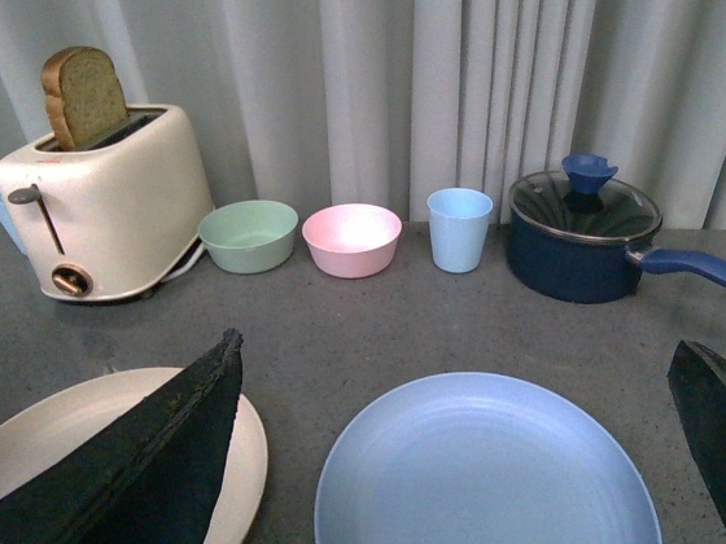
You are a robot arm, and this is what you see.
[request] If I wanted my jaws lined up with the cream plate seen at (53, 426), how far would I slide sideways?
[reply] 0.282 m to the left
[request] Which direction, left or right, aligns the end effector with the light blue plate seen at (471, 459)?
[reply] right
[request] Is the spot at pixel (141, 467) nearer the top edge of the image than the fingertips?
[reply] no
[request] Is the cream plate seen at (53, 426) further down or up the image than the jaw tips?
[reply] down
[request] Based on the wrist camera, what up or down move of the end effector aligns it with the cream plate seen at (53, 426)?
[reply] 0.251 m down
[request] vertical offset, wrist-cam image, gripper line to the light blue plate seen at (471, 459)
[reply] 0.268 m down
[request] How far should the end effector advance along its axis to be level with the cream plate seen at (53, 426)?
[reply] 0.191 m
